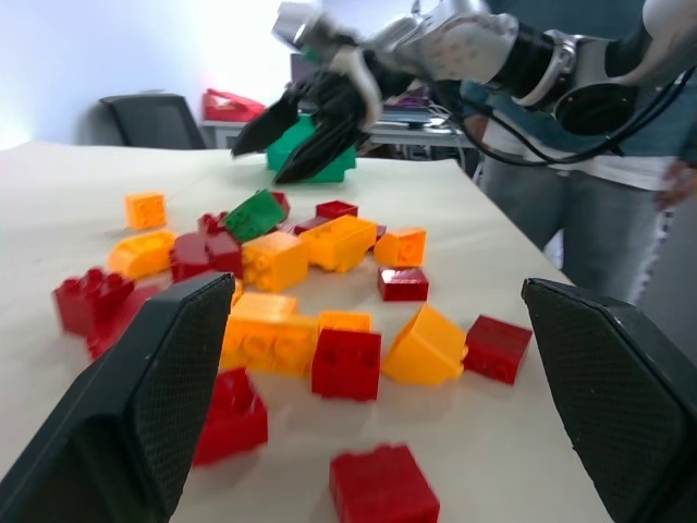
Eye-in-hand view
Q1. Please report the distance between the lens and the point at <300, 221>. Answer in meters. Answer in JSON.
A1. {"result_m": 0.458}

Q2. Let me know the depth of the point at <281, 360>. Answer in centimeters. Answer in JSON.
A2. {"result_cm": 22.7}

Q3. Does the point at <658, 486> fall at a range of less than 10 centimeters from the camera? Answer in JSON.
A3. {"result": true}

